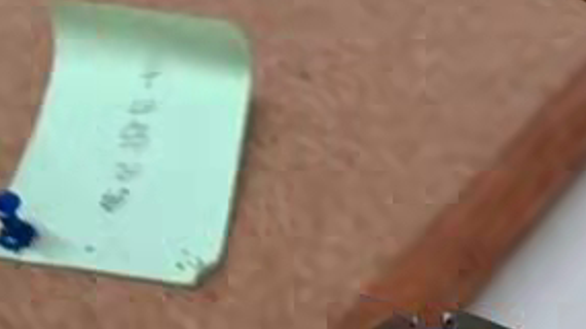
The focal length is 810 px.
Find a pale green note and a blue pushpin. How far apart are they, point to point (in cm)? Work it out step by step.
Pale green note: pixel (124, 181), depth ≈ 20.0 cm
Blue pushpin: pixel (19, 233), depth ≈ 18.4 cm
Offset across the image ≈ 2.4 cm
Depth offset = 20.0 − 18.4 = 1.6 cm
Straight-line distance = √(offset across the image² + depth offset²) = √(2.4² + 1.6²) = 2.9 cm
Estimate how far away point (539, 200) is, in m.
0.22
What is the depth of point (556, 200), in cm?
22.6
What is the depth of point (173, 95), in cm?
21.9
